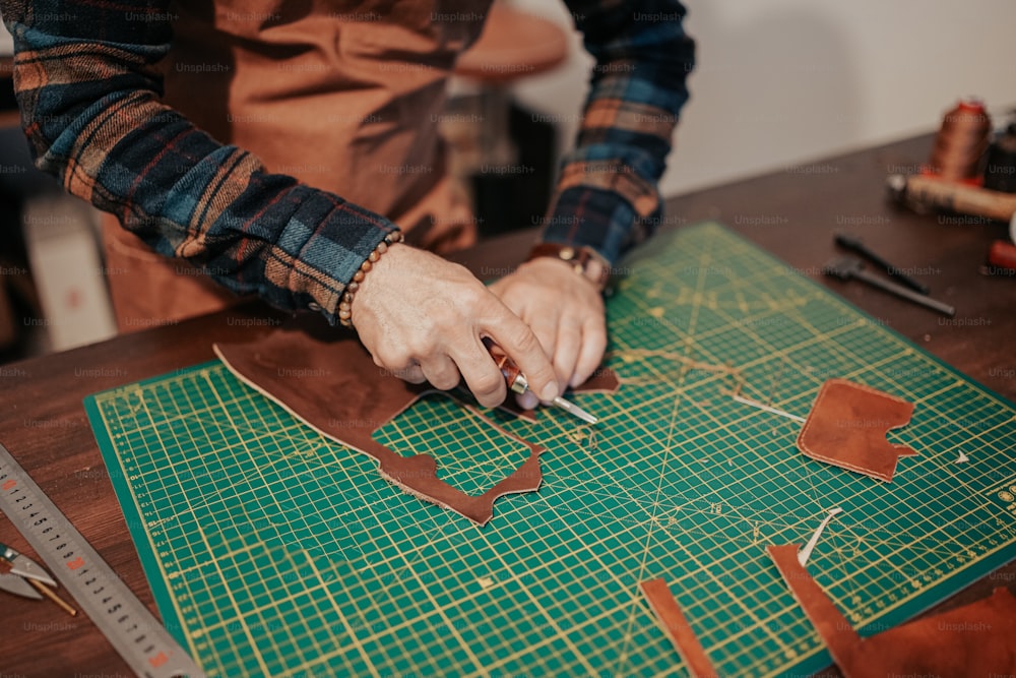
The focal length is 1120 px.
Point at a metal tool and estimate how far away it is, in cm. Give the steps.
Pixel: (898, 290)
Endpoints: (828, 262), (955, 313)
Apparent size = √((955 - 828)² + (313 - 262)²) = 137 px
Real size ≈ 11.0 cm
Depth = focal length · real size / apparent size = 1120 · 11.0 / 137 = 89.9 cm
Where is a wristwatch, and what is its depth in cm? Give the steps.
Pixel: (577, 260)
Endpoints: (535, 245), (610, 273)
Apparent size = √((610 - 535)² + (273 - 245)²) = 80 px
Real size ≈ 6.0 cm
Depth = focal length · real size / apparent size = 1120 · 6.0 / 80 = 84.0 cm
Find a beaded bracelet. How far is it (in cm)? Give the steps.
Pixel: (361, 274)
Endpoints: (338, 321), (392, 231)
Apparent size = √((392 - 338)² + (321 - 231)²) = 105 px
Real size ≈ 6.8 cm
Depth = focal length · real size / apparent size = 1120 · 6.8 / 105 = 72.5 cm
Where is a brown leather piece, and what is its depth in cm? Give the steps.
Pixel: (358, 398)
Endpoints: (217, 344), (531, 490)
Apparent size = √((531 - 217)² + (490 - 344)²) = 346 px
Real size ≈ 23.4 cm
Depth = focal length · real size / apparent size = 1120 · 23.4 / 346 = 75.7 cm
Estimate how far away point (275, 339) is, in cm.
79.6
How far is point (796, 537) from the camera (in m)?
0.661
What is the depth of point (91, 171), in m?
0.703
